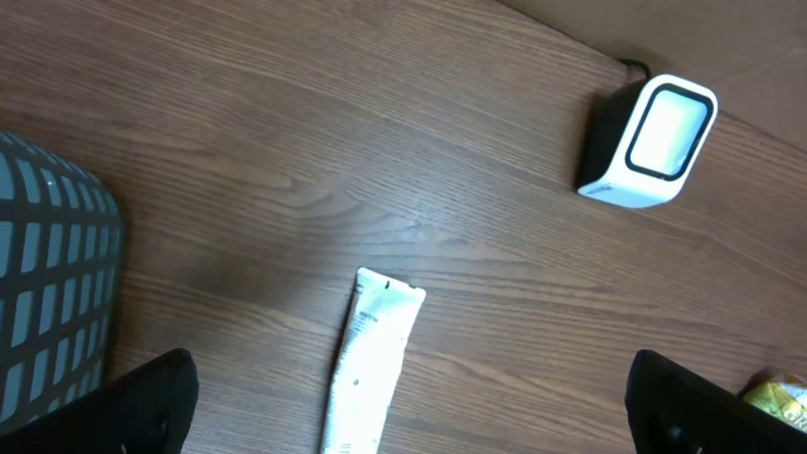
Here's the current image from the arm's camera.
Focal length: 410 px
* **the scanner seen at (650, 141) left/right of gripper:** right
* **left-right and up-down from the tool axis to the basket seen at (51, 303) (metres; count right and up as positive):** (-0.21, -0.07)
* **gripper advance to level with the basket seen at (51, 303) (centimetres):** 12
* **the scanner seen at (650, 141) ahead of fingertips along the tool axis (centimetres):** 32
